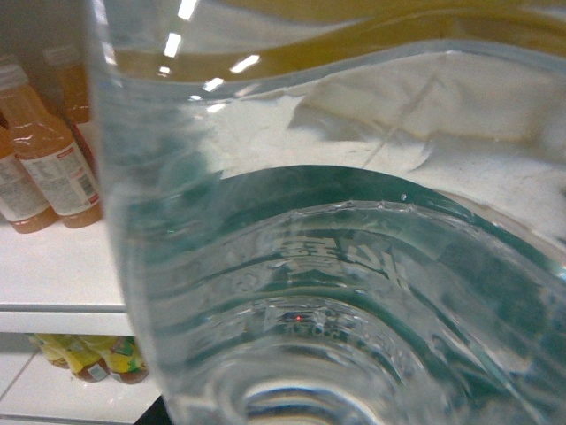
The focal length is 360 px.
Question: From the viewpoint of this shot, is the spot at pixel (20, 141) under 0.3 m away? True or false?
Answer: False

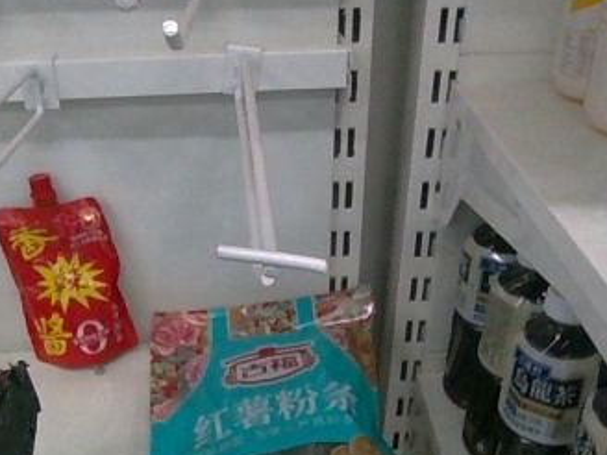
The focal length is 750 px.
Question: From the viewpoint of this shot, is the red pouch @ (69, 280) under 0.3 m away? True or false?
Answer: False

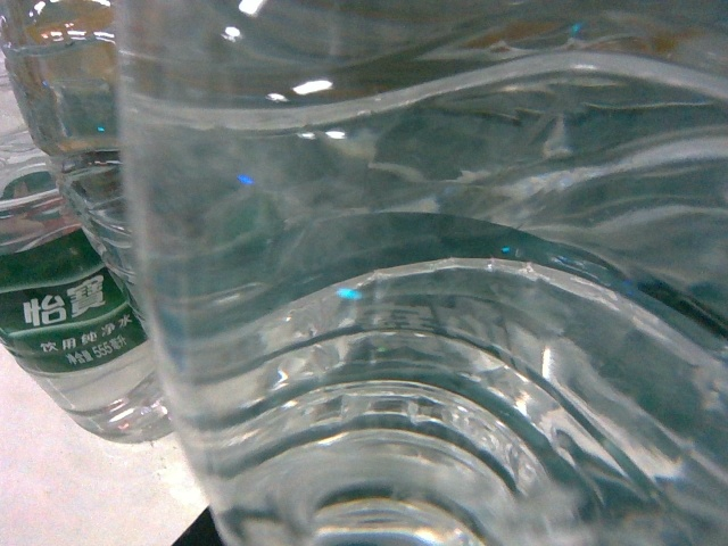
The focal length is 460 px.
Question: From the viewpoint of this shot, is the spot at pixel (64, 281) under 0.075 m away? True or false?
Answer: False

